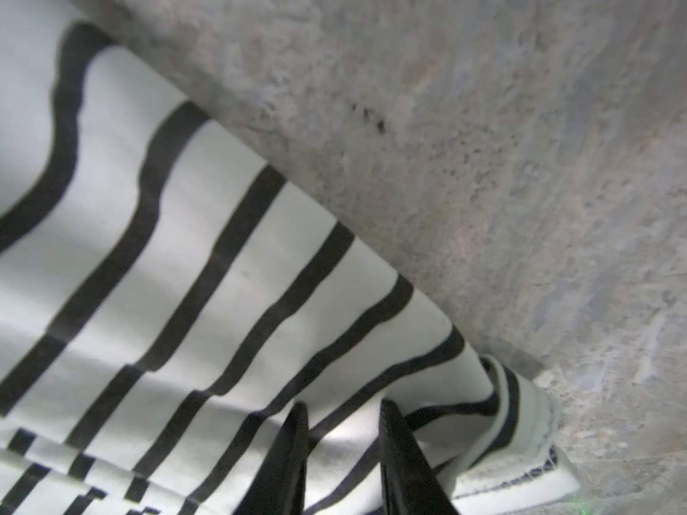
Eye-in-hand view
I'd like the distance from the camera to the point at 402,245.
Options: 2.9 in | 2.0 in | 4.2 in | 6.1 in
2.9 in
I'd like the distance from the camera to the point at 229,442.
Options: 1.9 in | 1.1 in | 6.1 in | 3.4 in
3.4 in
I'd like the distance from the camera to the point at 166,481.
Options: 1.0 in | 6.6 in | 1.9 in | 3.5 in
3.5 in
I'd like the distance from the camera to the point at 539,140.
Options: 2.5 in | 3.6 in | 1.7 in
2.5 in
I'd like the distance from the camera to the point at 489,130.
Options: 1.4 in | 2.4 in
2.4 in
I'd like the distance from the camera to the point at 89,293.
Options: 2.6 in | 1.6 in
2.6 in
